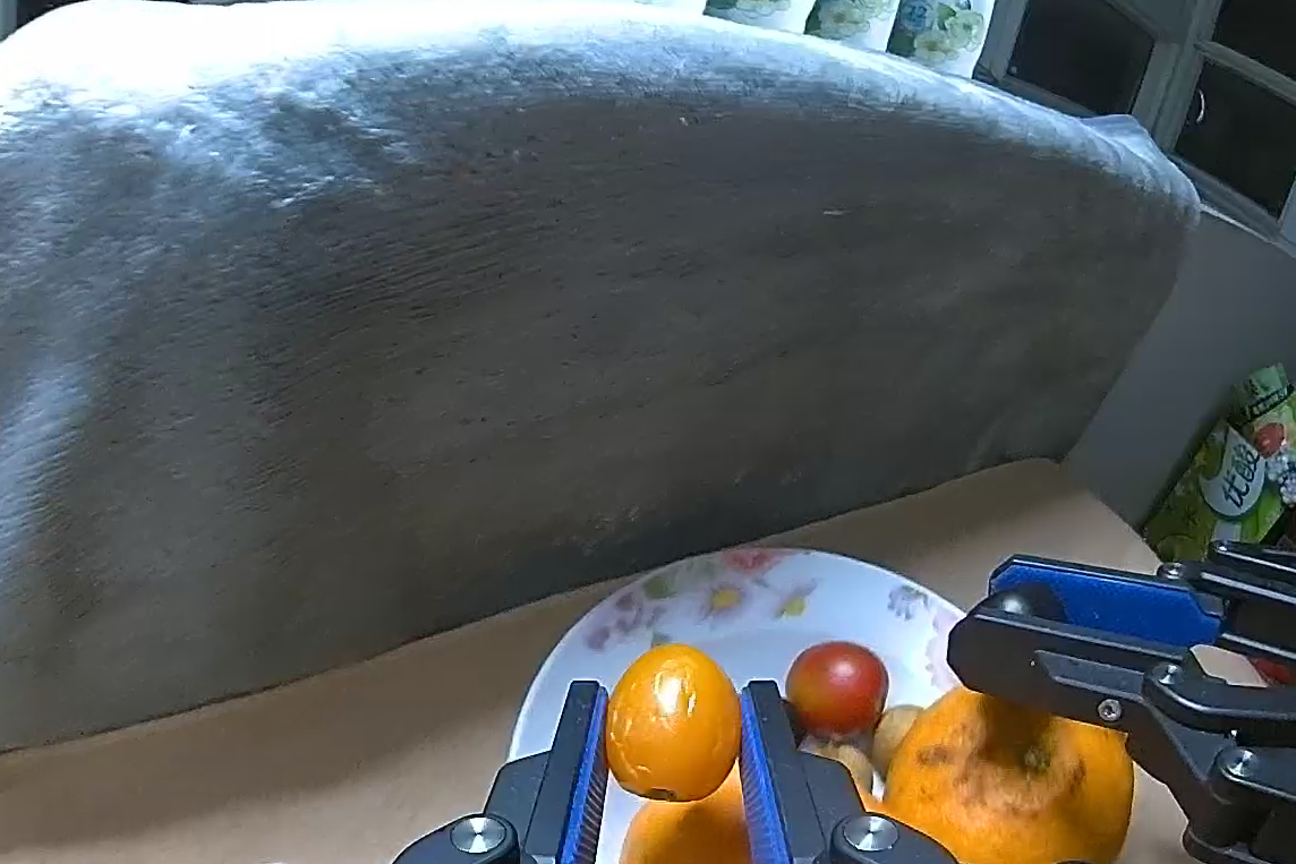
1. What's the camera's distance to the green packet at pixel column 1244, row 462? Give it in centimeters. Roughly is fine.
I'd estimate 52cm.
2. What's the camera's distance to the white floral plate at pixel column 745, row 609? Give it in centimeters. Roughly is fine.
I'd estimate 23cm.
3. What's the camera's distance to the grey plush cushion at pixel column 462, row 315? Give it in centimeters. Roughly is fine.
I'd estimate 14cm.
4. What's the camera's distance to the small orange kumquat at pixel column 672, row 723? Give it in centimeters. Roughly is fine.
I'd estimate 11cm.
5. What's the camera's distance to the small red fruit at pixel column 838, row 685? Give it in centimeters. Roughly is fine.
I'd estimate 21cm.
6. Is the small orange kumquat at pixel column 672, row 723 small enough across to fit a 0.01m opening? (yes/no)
no
